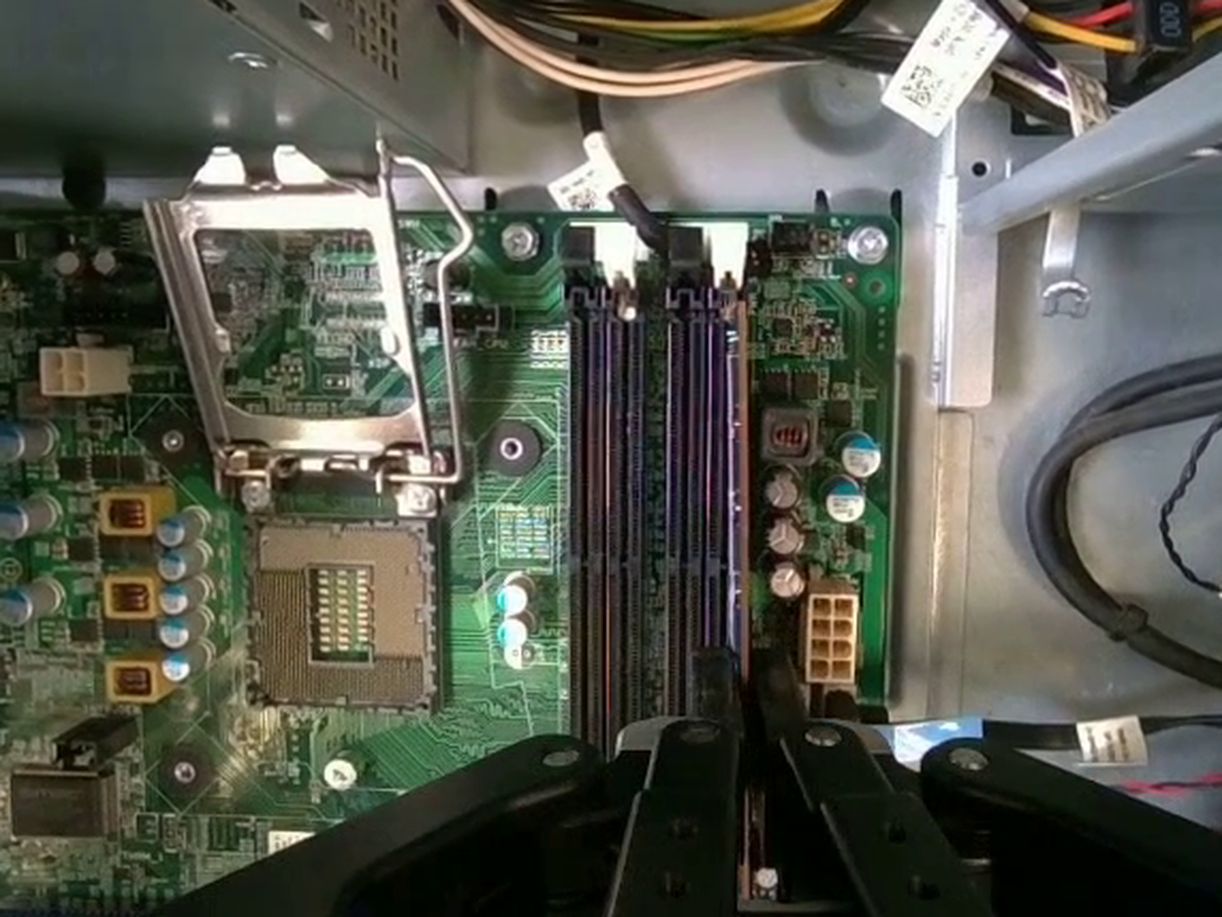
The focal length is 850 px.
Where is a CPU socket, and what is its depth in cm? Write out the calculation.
Location: (332, 608)
Opposite edges: (342, 524), (342, 706)
Size in the image = 706 − 524 = 182 px
True size ≈ 4.0 cm
Distance from the camera = focal length × true size ÷ size in the image = 850 × 4.0 ÷ 182 = 18.7 cm
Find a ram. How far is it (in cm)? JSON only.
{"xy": [742, 492], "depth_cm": 16.7}
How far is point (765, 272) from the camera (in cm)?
17.4
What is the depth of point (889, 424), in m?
0.177
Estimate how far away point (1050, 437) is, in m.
0.189
